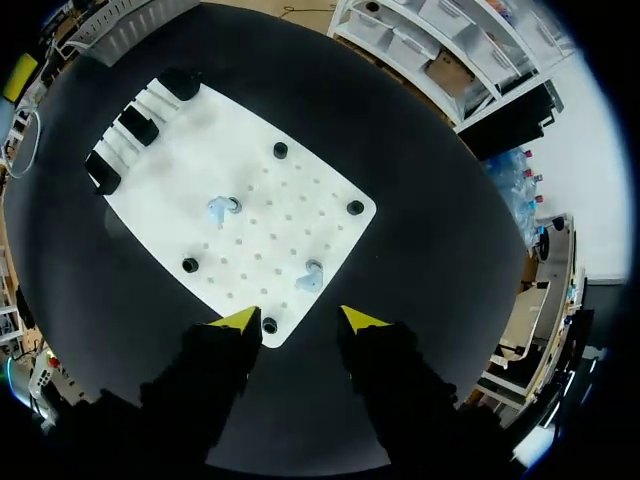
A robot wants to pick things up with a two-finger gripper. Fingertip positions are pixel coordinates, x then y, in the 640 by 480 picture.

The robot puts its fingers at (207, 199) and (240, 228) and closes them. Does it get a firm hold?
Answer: Yes

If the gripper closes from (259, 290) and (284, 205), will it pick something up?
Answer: No

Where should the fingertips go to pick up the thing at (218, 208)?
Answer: [[213, 194], [242, 225]]

